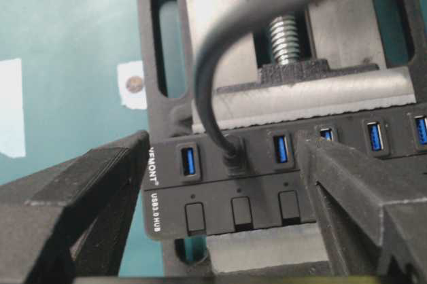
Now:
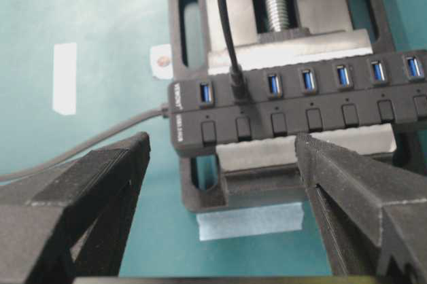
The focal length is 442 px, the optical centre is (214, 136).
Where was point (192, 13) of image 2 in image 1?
[170, 15]
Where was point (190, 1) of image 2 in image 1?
[167, 0]
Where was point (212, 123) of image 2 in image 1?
[200, 205]
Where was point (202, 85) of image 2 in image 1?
[184, 150]
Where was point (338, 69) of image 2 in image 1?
[370, 127]
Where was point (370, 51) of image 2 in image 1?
[413, 100]
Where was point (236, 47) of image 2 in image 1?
[229, 90]
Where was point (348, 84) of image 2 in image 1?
[383, 149]
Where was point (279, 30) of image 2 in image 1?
[286, 61]
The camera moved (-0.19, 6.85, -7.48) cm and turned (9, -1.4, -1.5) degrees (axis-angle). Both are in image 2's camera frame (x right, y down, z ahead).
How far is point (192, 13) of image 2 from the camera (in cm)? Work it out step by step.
In image 1: (170, 15)
Lens distortion: small
Without the rotation = (170, 15) rotated by (-9, 1.4, 1.5) degrees = (184, 86)
Shift in y = 86 - 13 = 73 px
Pixels from centre = 86 - 136 = -50 px
Depth = (focal length * move down - pixels from centre * move ahead) / shift = (442 * 6.85 - (-50) * (-7.48)) / 73 = (3027.7 - 374) / 73 = 2653.7 / 73 = 36.4 cm
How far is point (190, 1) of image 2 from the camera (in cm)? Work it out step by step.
In image 1: (167, 0)
Lens distortion: small
Without the rotation = (167, 0) rotated by (-9, 1.4, 1.5) degrees = (182, 72)
Shift in y = 72 - 1 = 71 px
Pixels from centre = 72 - 136 = -64 px
Depth = (focal length * move down - pixels from centre * move ahead) / shift = (442 * 6.85 - (-64) * (-7.48)) / 71 = (3027.7 - 478.72) / 71 = 2548.98 / 71 = 35.9 cm
